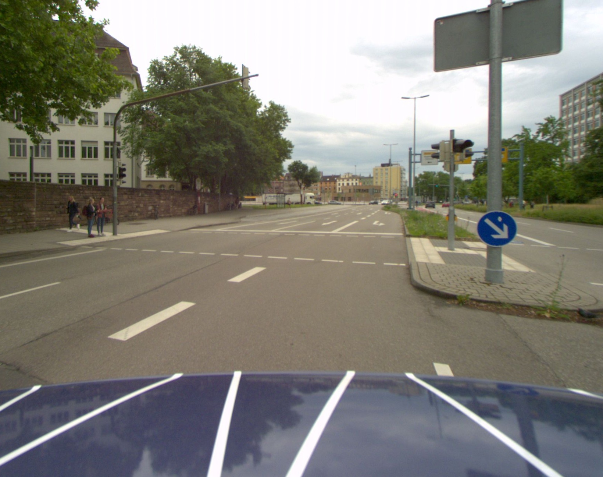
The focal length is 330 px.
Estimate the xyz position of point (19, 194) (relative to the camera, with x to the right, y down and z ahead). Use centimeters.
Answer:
(-1228, -179, 1237)

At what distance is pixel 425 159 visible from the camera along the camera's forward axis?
41911 millimetres

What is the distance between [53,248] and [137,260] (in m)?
4.69

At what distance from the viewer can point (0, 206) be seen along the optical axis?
11.6 metres

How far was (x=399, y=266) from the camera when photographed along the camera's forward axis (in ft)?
28.6

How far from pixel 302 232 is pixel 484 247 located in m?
10.9

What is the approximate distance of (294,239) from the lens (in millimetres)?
13693

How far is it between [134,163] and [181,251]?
91.0ft

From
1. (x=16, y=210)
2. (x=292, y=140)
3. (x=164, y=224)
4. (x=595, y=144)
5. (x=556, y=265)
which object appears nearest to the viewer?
(x=556, y=265)

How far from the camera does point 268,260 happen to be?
9.27 metres

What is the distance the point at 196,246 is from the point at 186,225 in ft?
27.0

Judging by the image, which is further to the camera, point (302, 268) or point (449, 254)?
point (449, 254)

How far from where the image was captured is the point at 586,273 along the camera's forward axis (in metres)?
9.19

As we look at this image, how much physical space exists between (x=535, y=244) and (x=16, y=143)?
1619 inches

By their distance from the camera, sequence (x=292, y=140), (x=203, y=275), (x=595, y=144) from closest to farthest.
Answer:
(x=203, y=275)
(x=292, y=140)
(x=595, y=144)

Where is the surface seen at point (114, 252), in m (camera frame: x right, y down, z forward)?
(-6.32, 0.51, 10.35)

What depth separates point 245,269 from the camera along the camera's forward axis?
26.3ft

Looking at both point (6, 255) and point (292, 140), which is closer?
point (6, 255)

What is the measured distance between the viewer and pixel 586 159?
51.2 m

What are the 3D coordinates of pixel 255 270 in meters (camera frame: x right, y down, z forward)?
(-1.17, 0.74, 7.94)

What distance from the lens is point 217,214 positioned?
32515 millimetres

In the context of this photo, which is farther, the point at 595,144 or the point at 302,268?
the point at 595,144

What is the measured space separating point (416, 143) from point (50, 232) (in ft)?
112
